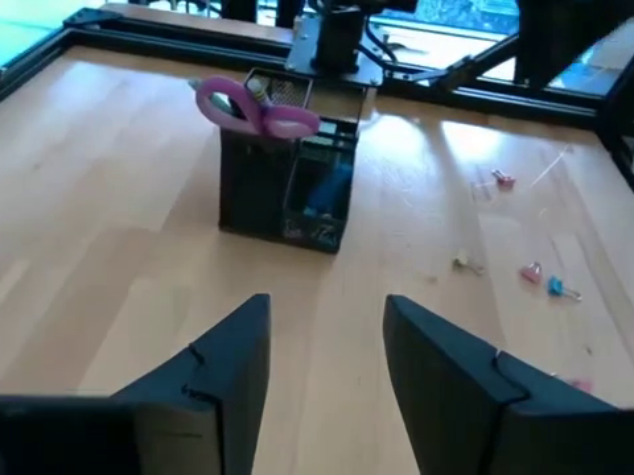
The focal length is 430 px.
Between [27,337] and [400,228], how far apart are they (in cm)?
31.1

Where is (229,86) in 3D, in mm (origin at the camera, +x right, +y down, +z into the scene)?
(-49, -84, 235)

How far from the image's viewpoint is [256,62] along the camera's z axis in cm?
56.7

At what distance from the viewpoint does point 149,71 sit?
1.777 ft

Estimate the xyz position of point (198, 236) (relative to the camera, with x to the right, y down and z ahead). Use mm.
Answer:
(-101, -1, 356)

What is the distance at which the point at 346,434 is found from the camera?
0.865 feet

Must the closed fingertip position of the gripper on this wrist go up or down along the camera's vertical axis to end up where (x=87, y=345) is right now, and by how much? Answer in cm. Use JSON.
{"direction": "down", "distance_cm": 5.2}

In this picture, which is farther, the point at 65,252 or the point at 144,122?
the point at 144,122

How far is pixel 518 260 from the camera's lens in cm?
39.8

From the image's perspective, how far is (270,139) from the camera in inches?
11.64

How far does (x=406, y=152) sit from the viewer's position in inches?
19.47

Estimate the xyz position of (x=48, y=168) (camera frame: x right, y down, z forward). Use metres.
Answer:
(-0.256, -0.066, 0.385)

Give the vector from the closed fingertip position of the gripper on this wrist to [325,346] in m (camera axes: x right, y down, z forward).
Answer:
(0.005, 0.057, 0.194)

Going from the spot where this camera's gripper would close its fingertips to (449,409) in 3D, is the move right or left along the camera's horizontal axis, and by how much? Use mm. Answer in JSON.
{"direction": "right", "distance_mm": 21}

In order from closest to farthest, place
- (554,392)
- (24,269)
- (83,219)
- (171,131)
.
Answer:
(554,392), (24,269), (83,219), (171,131)

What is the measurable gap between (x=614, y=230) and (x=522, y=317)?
0.180m

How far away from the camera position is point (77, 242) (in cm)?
33.0

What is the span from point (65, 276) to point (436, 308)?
28.7cm

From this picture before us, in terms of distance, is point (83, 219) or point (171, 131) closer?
point (83, 219)

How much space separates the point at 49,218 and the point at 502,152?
48.7 cm

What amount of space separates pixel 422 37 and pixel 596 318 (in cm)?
52.5

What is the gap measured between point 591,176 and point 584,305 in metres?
0.213

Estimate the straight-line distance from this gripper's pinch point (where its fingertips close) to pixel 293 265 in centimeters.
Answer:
24.2

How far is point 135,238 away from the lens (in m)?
0.343

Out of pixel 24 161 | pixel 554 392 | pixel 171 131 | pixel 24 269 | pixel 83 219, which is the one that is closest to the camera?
pixel 554 392

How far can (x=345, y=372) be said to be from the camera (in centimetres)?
29.3

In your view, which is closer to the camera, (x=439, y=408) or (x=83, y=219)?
(x=439, y=408)
